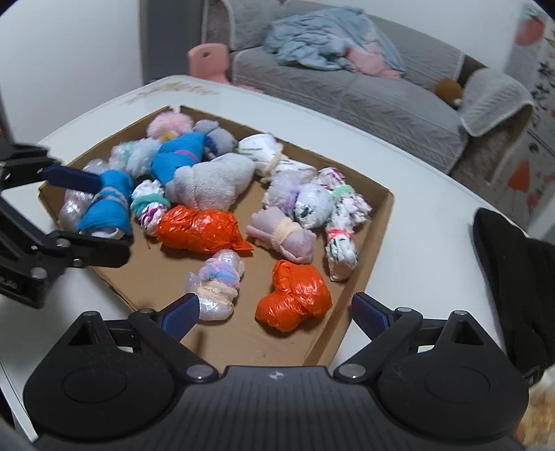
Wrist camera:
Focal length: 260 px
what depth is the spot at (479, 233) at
Approximately 26.7 centimeters.
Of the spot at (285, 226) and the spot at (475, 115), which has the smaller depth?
The spot at (285, 226).
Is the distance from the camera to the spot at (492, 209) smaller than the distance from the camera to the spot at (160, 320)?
No.
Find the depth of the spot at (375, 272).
Approximately 23.9 centimeters.
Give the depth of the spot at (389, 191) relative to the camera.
Approximately 24.1 centimeters.
